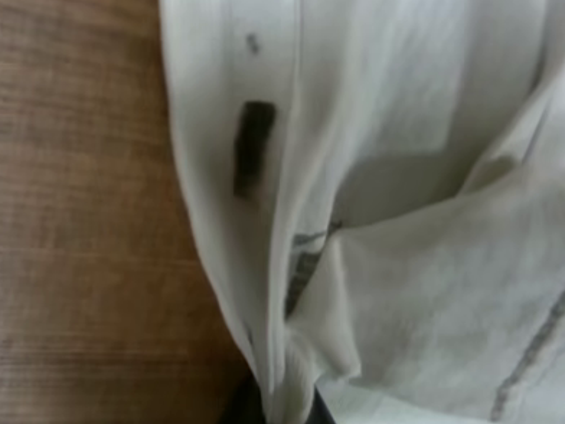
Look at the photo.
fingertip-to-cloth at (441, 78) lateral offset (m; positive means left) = -0.030
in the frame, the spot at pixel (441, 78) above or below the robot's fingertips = above
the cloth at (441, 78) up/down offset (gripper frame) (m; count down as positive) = -0.060
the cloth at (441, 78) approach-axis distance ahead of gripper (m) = 0.017
